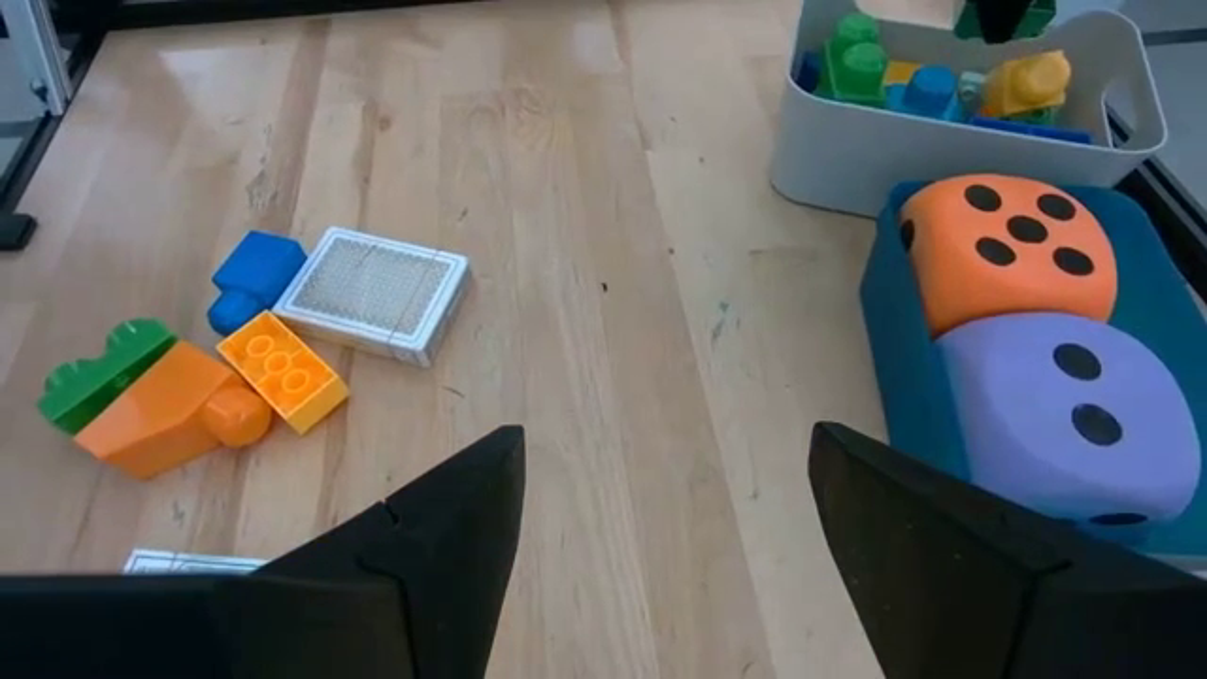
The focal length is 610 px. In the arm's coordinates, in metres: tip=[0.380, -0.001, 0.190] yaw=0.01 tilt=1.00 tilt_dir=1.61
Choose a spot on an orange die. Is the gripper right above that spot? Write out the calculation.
Orange die: at (1004, 238)
Going straight down, the gripper lands at: (649, 642)
Error right in the image ≈ 0.160 m
Error up in the image ≈ 0.147 m
Image right, in the arm's axes = (cos(yaw), sin(yaw)) = (cos(0.01), sin(0.01)) = (1.000, 0.010)
Image up, in the arm's axes = (-sin(yaw), cos(yaw)) = (-0.010, 1.000)
Move = error right × image right + error up × image up = 0.160 × (1.000, 0.010) + 0.147 × (-0.010, 1.000) = (0.159, 0.149) m
Target = tip + move = (0.380, -0.001) + (0.159, 0.149) = (0.539, 0.148) m
Length of the move = √(0.159² + 0.149²) = 0.218 m
Lined up (within 0.02 m)? 0.218 ≥ 0.02, so no
